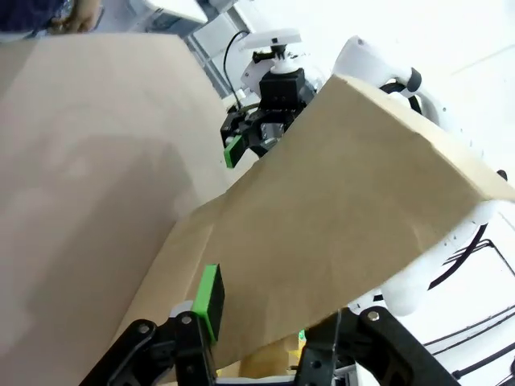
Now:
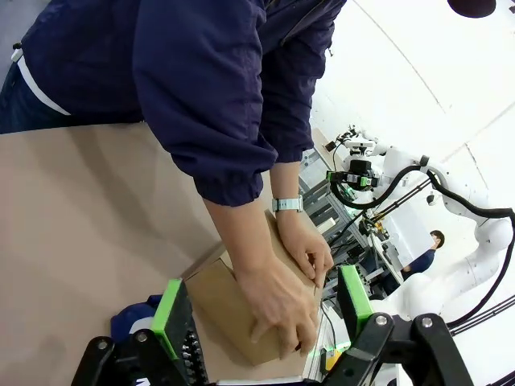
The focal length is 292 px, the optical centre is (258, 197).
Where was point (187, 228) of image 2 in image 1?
[84, 256]
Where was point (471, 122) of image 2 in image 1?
[430, 68]
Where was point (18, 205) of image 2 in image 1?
out of view
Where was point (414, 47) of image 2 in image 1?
out of view
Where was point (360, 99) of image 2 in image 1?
[314, 25]
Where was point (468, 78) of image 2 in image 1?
[435, 25]
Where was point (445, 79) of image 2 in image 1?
[410, 20]
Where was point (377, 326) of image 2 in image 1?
on the gripper
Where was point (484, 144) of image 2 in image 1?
[440, 92]
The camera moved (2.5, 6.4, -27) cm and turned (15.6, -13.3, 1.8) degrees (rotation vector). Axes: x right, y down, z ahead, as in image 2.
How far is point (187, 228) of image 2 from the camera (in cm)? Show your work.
Same point in image 1: (84, 256)
Lens distortion: too large to triangulate
Depth ≈ 49.8 cm
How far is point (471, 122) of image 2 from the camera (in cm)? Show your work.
Same point in image 1: (430, 68)
Lens distortion: too large to triangulate
Depth ≈ 312.6 cm
